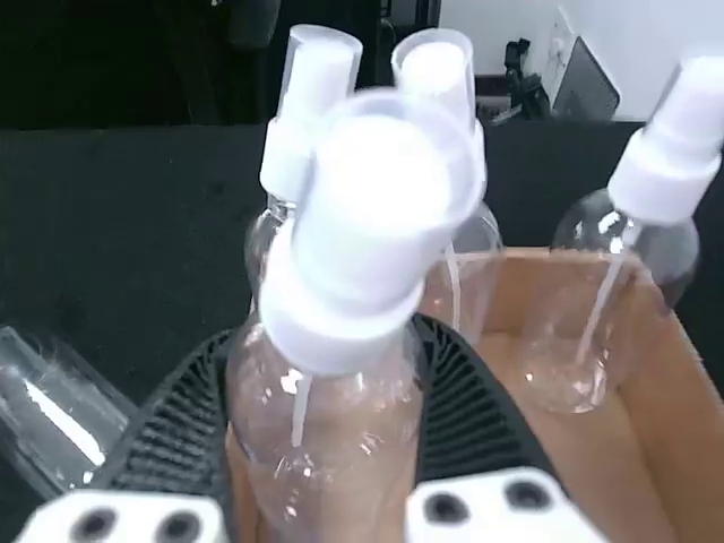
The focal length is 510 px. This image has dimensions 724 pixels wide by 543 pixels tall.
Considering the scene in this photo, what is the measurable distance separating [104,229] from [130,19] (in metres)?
0.439

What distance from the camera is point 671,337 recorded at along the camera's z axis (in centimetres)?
18.3

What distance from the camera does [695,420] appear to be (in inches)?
6.74

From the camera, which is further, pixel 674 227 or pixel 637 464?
pixel 637 464

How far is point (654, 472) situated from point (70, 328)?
0.256m

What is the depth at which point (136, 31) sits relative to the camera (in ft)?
2.031

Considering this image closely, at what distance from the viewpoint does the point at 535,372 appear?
210 mm

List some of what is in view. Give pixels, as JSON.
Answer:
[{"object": "capped bottle", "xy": [341, 454]}]

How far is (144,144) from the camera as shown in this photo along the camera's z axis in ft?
1.097

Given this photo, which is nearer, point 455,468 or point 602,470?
point 455,468

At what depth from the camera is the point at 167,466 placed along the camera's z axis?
0.278 feet

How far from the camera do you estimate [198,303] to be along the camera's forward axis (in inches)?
9.93

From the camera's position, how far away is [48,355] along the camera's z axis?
0.763ft

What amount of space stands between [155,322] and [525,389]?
171 mm

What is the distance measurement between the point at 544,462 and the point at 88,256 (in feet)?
0.851

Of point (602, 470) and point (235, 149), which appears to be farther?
point (235, 149)

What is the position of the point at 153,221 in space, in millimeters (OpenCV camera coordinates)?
(-114, -24, 289)

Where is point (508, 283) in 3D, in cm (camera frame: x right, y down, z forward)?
(6.5, 0.8, 21.8)
